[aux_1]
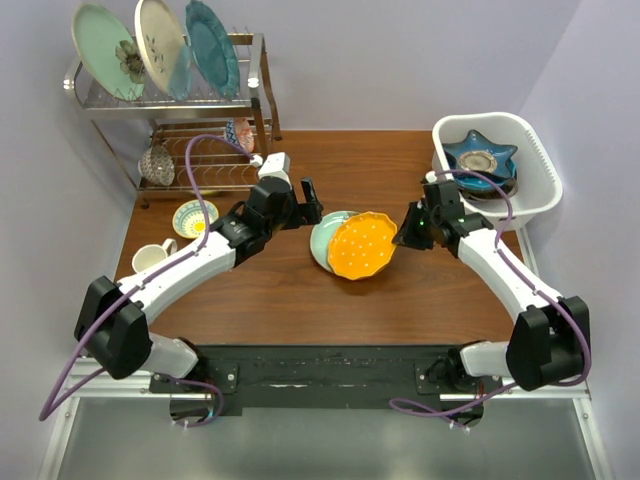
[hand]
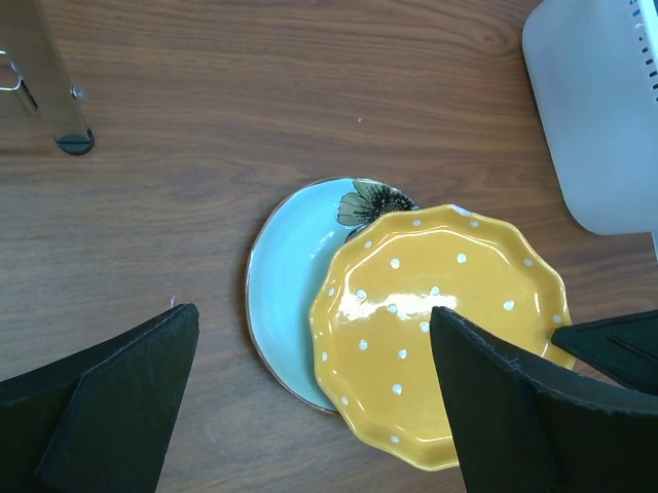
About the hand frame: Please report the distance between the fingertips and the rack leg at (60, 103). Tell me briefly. The distance from the fingertips to the rack leg at (60, 103) is 20.4 centimetres.
